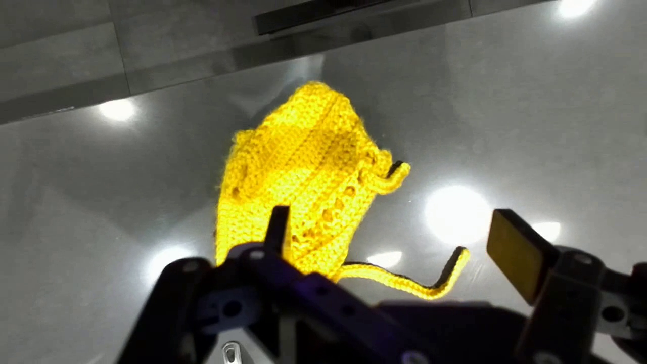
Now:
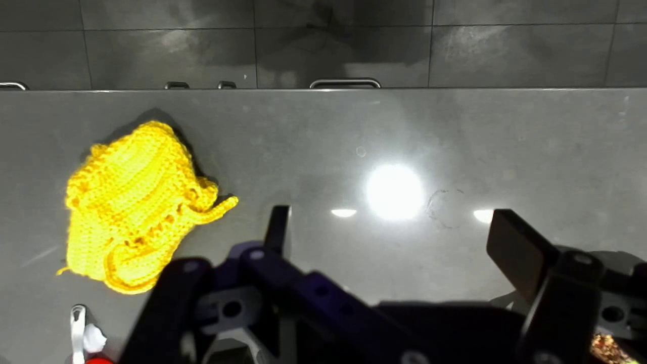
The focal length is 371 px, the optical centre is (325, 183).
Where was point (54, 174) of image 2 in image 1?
[190, 180]
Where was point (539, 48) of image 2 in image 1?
hidden
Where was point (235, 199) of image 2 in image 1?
[407, 166]
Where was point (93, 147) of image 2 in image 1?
[237, 135]
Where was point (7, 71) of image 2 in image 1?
hidden
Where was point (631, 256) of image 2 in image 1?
out of view
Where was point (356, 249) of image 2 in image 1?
[564, 201]
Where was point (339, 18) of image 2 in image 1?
hidden
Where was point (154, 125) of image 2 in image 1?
[314, 83]
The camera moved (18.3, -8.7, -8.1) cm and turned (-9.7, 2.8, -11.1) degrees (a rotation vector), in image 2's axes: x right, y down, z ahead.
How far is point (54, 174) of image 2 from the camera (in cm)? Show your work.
Match in image 1: (190, 180)
Lens distortion: small
Corrected for the turn = (190, 180) rotated by (9.7, -2.8, 11.1) degrees = (175, 87)
Disparity in x = 175 - 54 = 121 px
Pixels from centre = 175 - 325 = -150 px
Depth = (focal length * move right - pixels from centre * move ahead) / disparity = (371 * 18.3 - (-150) * (-8.1)) / 121 = (6789.3 - 1215) / 121 = 5574.3 / 121 = 46.1 cm
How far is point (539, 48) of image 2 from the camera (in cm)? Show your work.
Match in image 1: hidden, so can't triangulate
Estimated depth: about 125.0 cm
